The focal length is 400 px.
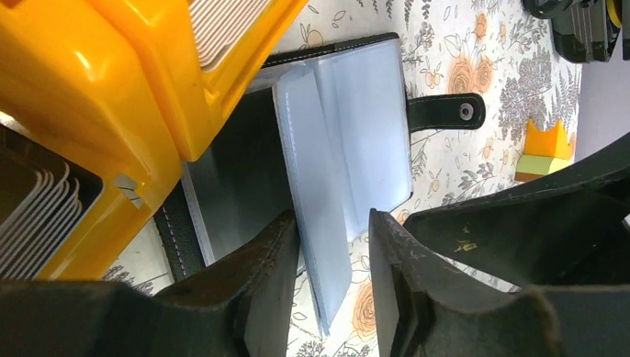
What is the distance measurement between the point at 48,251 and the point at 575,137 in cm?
64.4

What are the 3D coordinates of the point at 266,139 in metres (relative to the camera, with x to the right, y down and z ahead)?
(-0.020, -0.016, 0.164)

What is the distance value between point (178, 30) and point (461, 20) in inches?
10.49

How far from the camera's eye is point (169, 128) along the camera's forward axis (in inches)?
3.55

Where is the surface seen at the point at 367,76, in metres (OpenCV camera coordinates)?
(0.027, -0.052, 0.200)

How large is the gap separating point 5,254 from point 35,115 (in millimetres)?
33

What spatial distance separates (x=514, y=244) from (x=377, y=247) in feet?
0.291

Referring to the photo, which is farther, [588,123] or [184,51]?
[588,123]

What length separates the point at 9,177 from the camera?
0.079 m

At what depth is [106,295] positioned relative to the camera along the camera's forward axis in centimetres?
3.4

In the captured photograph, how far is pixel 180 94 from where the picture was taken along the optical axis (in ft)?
0.261

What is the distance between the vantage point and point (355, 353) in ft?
0.806

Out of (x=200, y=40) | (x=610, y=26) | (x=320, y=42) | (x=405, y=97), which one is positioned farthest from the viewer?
(x=610, y=26)

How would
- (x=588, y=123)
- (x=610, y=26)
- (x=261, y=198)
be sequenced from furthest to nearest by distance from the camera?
(x=588, y=123), (x=610, y=26), (x=261, y=198)

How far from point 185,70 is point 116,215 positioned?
43mm

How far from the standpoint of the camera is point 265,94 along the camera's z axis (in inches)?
6.30

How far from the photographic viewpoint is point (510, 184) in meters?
0.390

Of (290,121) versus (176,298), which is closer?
(176,298)

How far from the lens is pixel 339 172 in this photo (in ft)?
0.642

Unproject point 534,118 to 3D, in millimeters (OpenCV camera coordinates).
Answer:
(243, -66, 417)

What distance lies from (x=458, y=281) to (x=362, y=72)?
140 mm

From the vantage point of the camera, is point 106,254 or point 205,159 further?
point 205,159

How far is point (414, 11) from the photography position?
0.777ft
